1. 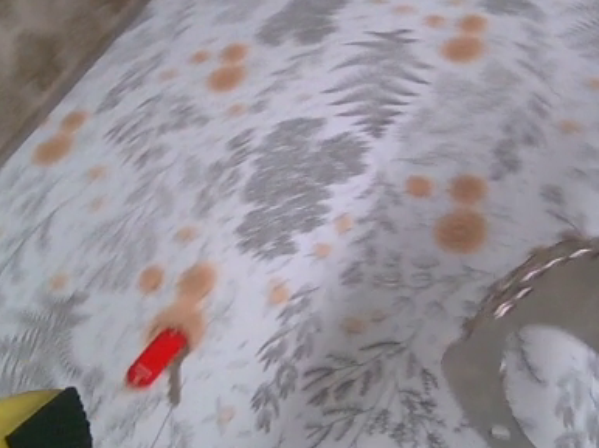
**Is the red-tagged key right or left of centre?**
left

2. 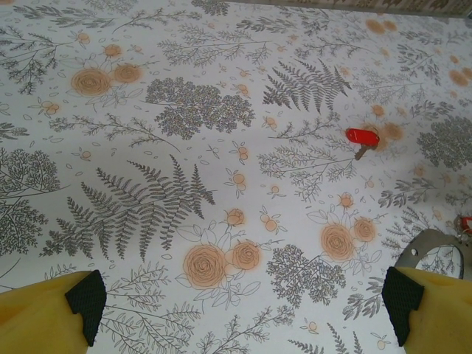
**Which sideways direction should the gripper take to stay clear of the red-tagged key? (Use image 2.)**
left

